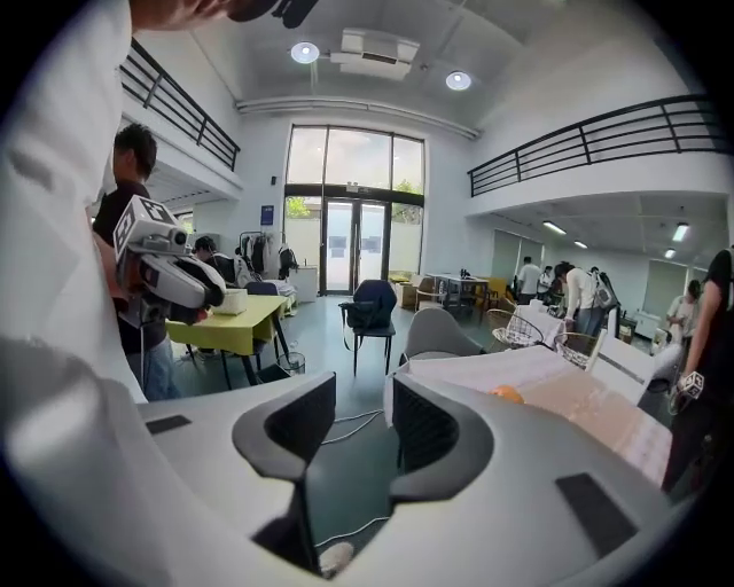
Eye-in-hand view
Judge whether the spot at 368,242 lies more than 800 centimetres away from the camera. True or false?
False
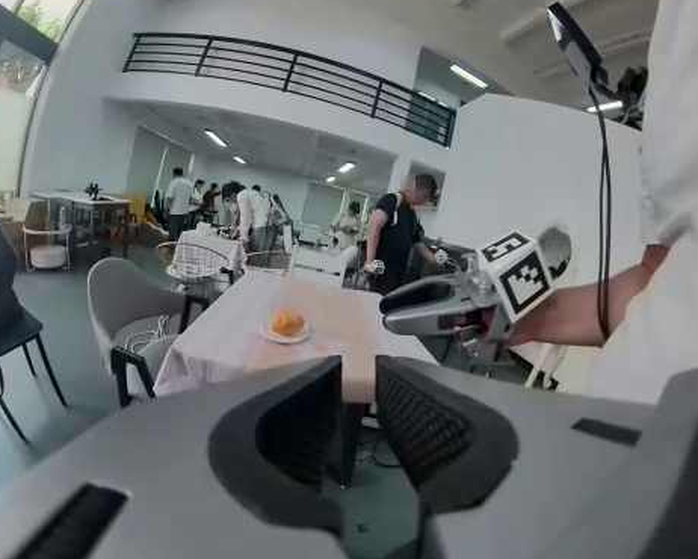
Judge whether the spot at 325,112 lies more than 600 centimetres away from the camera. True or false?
False
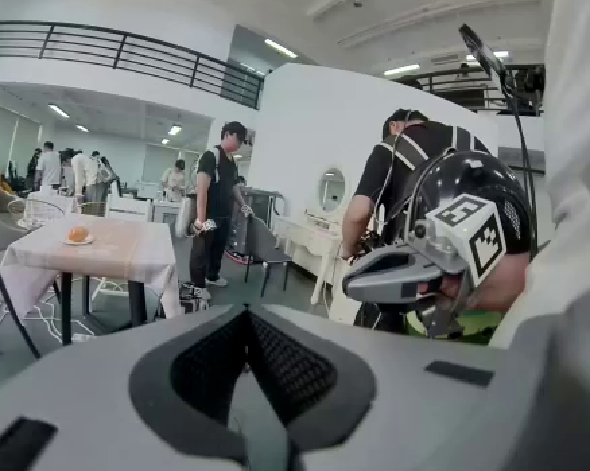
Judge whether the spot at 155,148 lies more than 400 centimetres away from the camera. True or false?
True
